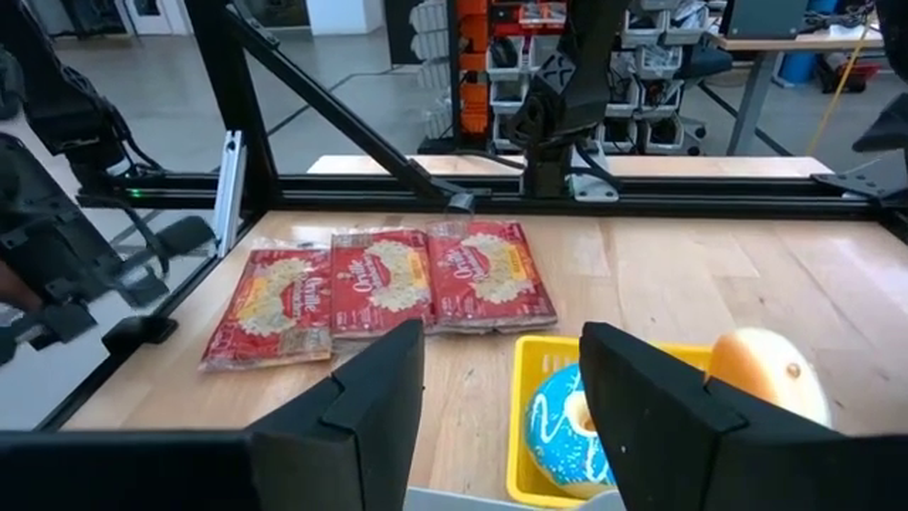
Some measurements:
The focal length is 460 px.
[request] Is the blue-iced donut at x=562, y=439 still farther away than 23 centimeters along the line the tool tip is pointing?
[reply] No.
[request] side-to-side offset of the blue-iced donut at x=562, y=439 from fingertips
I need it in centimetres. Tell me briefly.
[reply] Looks like 4.5 centimeters right.
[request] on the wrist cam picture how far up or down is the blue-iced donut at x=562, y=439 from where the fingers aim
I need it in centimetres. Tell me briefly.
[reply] Around 11.9 centimeters down, I think.
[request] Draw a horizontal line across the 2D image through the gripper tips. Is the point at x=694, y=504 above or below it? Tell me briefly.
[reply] In the 2D image, the point at x=694, y=504 is below the gripper tips.
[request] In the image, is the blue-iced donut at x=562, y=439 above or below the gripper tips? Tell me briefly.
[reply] The blue-iced donut at x=562, y=439 appears below the gripper tips in the image.
